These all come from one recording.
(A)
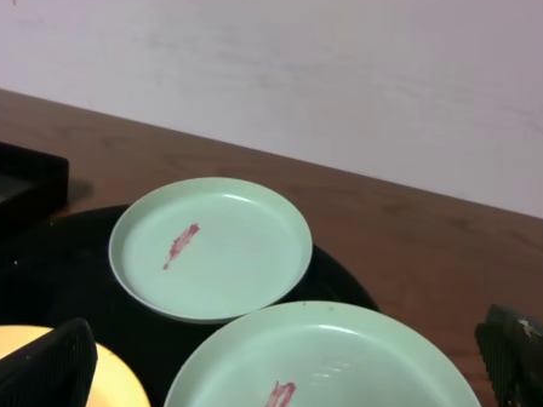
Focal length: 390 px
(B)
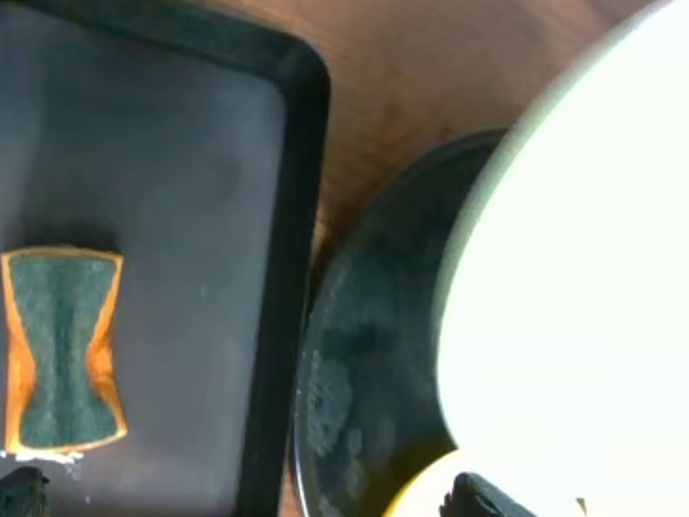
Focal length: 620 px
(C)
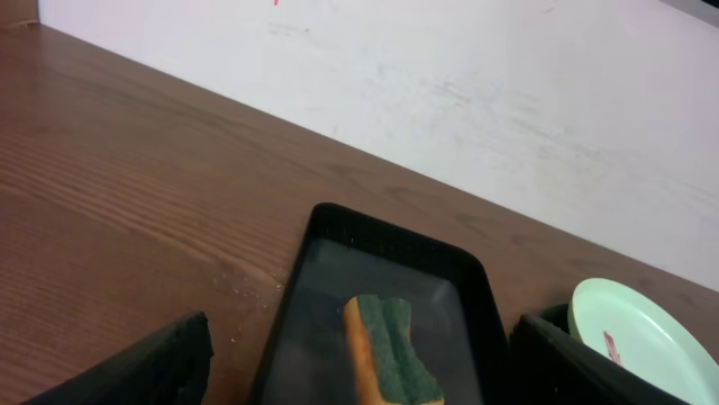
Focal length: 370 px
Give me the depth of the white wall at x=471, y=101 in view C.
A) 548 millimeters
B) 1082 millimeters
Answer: A
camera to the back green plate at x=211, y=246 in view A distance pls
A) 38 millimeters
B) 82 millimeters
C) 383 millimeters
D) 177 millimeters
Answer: C
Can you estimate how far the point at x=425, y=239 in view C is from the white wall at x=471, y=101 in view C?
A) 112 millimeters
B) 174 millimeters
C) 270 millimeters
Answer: C
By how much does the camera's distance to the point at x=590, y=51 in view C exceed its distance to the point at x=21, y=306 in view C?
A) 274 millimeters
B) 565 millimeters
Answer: A
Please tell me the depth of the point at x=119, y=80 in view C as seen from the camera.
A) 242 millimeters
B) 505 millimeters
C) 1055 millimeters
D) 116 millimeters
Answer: B
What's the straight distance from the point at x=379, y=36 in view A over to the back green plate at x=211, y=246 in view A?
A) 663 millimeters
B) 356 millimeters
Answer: B
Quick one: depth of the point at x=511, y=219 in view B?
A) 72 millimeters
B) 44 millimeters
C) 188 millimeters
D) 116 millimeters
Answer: C
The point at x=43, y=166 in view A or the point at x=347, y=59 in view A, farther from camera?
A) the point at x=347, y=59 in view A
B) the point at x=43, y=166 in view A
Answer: A
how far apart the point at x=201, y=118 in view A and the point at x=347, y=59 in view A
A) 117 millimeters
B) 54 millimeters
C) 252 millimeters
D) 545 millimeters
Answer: C
